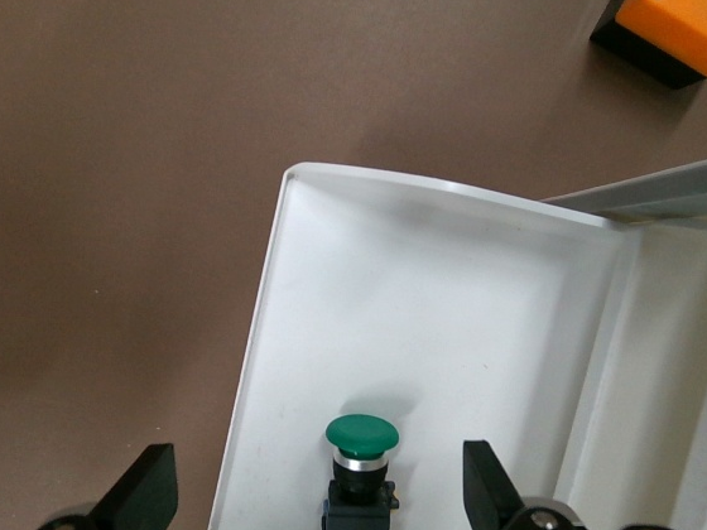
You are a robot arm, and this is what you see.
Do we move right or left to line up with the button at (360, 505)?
right

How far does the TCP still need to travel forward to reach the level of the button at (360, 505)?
7.7 centimetres

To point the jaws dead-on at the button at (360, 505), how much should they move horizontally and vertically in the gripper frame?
right by 1.6 centimetres; down by 6.8 centimetres

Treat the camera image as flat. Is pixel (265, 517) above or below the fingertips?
below

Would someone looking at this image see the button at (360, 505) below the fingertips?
yes

